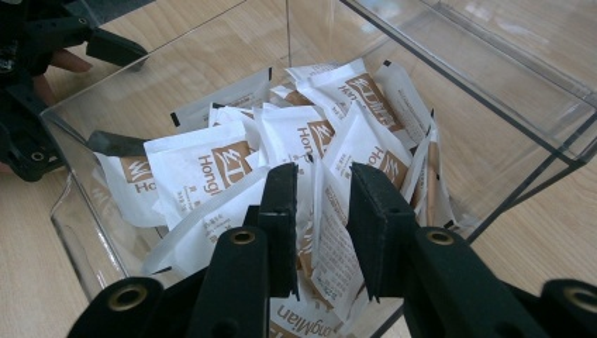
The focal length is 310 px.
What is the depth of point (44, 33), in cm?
19.3
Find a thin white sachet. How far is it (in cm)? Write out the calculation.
Pixel: (197, 158)
Opposite edges: (156, 186), (246, 162)
Span in the image = √((246 − 156)² + (186 − 162)²) = 93 px
Physical span ≈ 4.3 cm
Distance from the camera = focal length × physical span / span in the image = 310 × 4.3 / 93 = 14.3 cm
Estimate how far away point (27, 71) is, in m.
0.181
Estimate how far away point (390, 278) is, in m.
0.077
